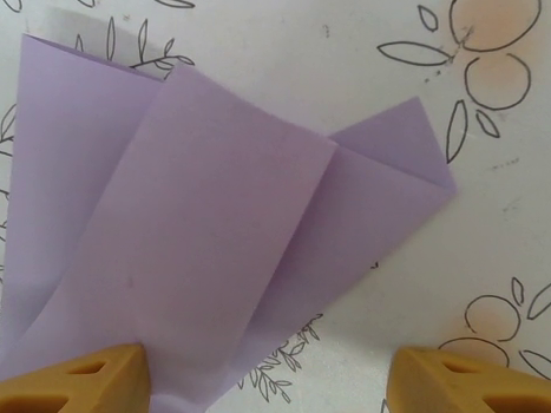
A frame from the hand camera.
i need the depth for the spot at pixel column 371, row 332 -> 91mm
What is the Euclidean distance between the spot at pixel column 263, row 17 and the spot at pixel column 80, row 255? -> 57mm
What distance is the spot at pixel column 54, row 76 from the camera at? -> 89mm
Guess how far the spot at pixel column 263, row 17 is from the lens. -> 78mm
